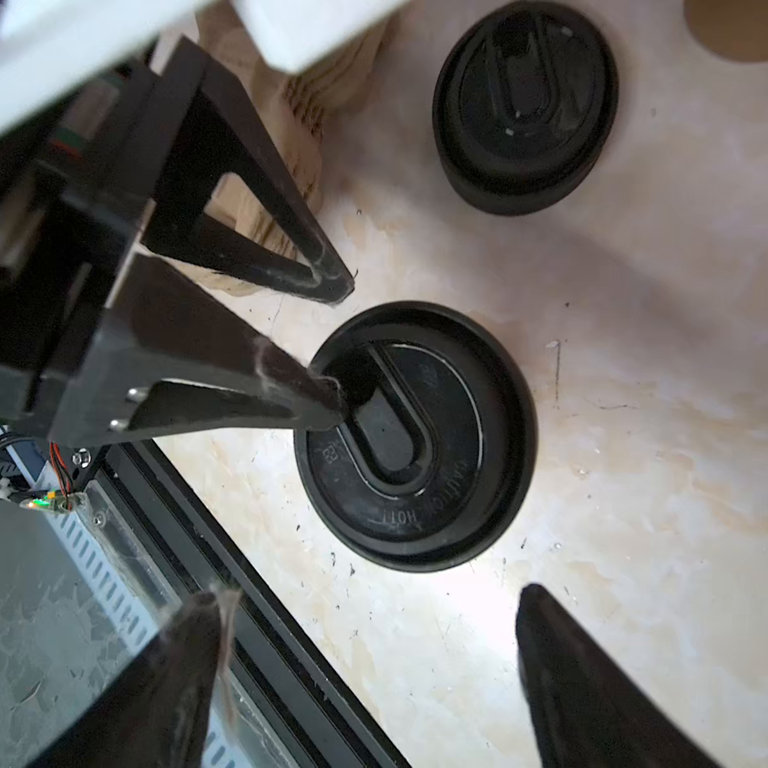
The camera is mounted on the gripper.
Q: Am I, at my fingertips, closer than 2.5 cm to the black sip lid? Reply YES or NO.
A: NO
